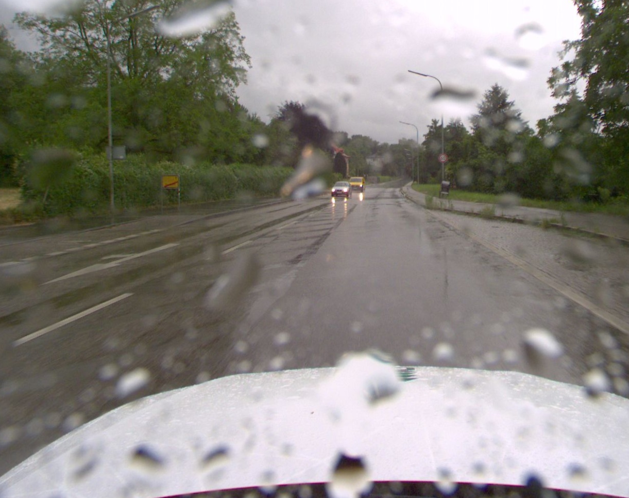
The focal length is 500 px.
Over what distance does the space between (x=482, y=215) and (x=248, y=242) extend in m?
11.1

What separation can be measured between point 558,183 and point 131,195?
23178mm

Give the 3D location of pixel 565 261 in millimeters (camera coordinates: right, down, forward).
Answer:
(4431, 221, 8475)

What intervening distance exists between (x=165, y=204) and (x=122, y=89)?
1672cm

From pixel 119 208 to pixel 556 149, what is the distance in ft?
65.5

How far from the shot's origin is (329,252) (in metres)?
10.3

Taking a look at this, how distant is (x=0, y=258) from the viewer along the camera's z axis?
10350 millimetres

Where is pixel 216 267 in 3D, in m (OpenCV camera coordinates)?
(-1.61, 0.27, 8.81)

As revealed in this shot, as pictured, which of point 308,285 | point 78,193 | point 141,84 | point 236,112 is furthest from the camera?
point 236,112

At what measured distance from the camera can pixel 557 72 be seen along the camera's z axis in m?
20.8

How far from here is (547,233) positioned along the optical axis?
13.1 metres

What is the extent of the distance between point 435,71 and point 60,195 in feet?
78.7

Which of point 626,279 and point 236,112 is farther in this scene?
point 236,112

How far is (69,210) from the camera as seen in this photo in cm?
2063

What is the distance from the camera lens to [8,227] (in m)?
17.5

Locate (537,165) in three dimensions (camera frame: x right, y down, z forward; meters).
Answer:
(13.29, -4.86, 28.04)

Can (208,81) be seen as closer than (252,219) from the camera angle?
No

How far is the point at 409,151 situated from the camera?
3414cm

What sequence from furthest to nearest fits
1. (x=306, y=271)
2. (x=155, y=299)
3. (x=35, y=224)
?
(x=35, y=224) > (x=306, y=271) > (x=155, y=299)

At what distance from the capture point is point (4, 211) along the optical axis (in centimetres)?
1761

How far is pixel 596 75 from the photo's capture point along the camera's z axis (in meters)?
18.8

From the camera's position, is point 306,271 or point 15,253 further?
point 15,253

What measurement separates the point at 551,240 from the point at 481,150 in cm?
2570
